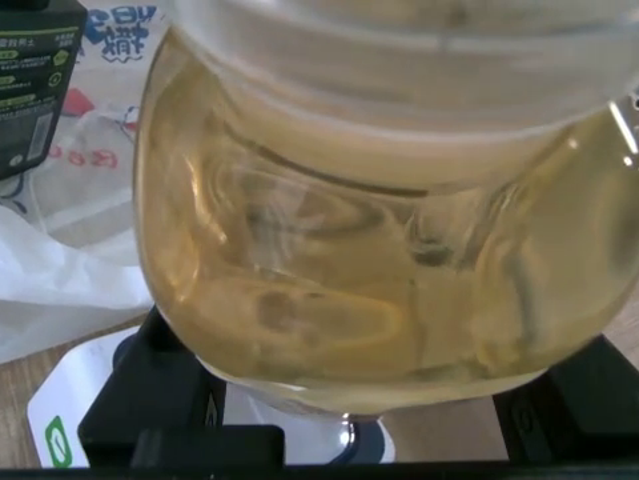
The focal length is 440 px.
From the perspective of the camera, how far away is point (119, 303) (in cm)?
16.8

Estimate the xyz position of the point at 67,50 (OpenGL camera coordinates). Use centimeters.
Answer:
(-11.8, 8.9, -19.8)

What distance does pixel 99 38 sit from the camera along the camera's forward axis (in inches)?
10.89

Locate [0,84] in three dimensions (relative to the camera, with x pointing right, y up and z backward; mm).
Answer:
(-137, 66, -180)

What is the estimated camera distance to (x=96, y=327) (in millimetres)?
182

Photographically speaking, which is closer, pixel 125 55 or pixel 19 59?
pixel 19 59

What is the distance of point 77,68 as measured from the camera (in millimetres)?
275

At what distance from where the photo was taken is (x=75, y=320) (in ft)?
0.572

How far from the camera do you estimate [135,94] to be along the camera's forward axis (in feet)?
1.016

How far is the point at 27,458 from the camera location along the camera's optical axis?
160mm

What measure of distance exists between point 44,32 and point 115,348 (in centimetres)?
13.9

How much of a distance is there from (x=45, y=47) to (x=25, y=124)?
4.3cm

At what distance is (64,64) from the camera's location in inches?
8.02

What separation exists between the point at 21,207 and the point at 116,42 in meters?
0.134

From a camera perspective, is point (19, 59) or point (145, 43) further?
point (145, 43)

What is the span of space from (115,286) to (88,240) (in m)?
0.079

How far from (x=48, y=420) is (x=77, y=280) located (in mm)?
51

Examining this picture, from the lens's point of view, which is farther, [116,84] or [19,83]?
[116,84]

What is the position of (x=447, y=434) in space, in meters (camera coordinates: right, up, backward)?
(0.082, -0.124, -0.279)

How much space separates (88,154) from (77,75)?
0.054 metres

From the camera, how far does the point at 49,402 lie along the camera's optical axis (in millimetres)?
153
